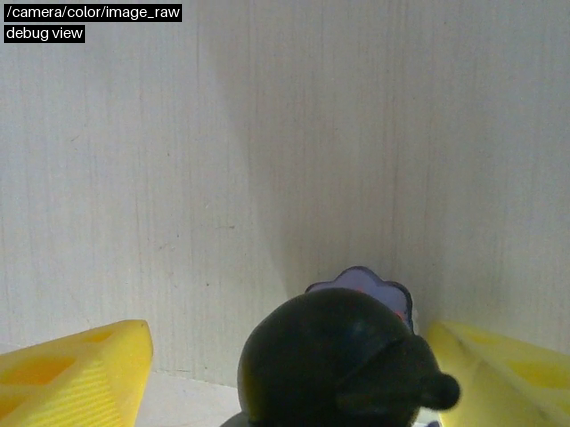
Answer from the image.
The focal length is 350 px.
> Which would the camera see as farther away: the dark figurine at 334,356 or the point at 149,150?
The point at 149,150
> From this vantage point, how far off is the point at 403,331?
About 6.8cm
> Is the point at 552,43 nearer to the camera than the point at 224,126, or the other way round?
The point at 552,43
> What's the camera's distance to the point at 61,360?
About 7.1cm
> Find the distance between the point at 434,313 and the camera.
About 9.1cm
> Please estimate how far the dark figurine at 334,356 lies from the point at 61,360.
About 5.5cm
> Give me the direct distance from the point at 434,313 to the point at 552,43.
About 6.9cm
